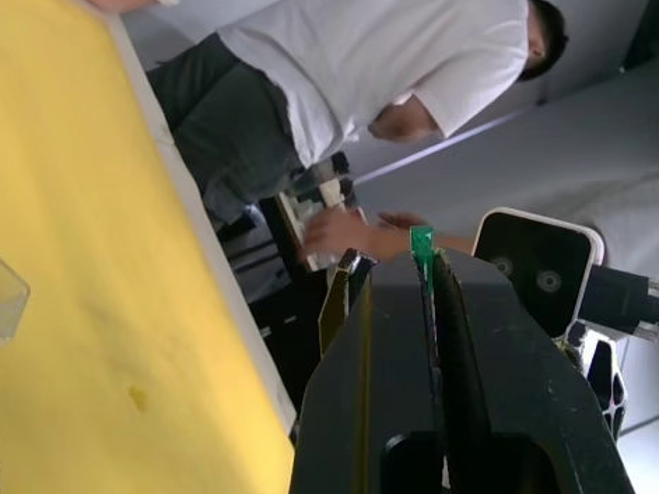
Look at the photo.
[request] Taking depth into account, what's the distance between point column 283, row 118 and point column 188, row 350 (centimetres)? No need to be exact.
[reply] 69 centimetres
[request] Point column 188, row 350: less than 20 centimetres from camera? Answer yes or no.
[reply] no
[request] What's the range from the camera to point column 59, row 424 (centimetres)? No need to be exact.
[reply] 27 centimetres
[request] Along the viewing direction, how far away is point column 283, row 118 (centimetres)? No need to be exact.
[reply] 106 centimetres
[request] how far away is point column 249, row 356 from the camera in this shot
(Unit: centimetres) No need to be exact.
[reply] 61 centimetres
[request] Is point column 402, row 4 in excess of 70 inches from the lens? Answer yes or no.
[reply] no
